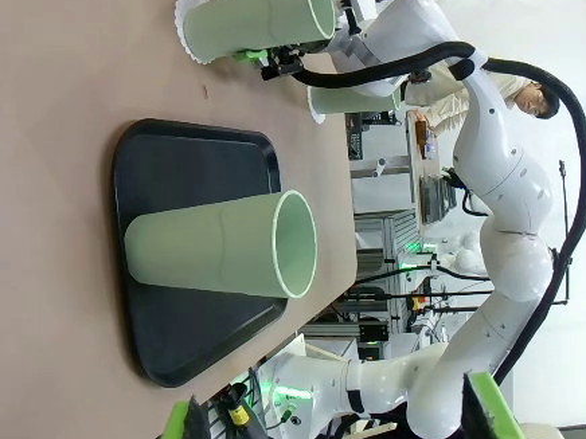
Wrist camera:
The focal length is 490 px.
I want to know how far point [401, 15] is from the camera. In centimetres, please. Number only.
59.5
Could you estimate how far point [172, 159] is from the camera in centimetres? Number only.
50.7
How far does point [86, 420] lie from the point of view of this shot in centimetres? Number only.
36.1
